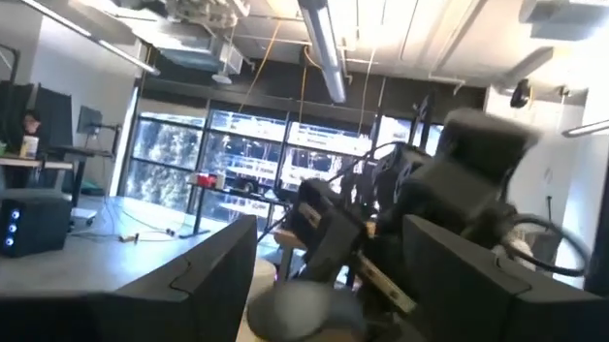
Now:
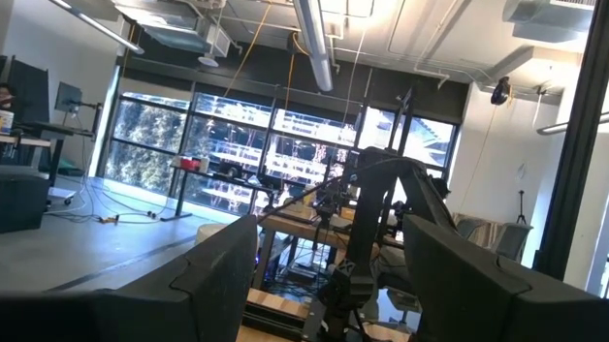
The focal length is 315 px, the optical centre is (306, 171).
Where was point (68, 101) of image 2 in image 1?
[89, 124]
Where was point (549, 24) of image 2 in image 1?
[570, 23]
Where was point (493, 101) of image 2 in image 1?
[512, 104]
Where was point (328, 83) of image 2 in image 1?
[341, 94]
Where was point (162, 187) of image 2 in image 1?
[181, 203]
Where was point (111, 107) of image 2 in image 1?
[130, 127]
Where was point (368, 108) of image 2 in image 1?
[383, 118]
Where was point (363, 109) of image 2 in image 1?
[377, 119]
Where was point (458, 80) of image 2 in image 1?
[474, 85]
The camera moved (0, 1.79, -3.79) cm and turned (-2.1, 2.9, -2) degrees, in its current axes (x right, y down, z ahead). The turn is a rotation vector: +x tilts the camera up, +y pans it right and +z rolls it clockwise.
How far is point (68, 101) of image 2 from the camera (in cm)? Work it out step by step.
Match in image 1: (89, 124)
Lens distortion: small
Without the rotation = (89, 124) rotated by (2.1, -2.9, 2) degrees = (65, 102)
Parallax in x = 65 − 68 = -3 px, too small to triangulate
Depth ≈ 387.7 cm
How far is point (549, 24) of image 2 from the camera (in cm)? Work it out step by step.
Match in image 1: (570, 23)
Lens distortion: small
Without the rotation = (570, 23) rotated by (2.1, -2.9, 2) degrees = (553, 24)
Parallax in x = 553 − 549 = 4 px, too small to triangulate
Depth ≈ 253.1 cm
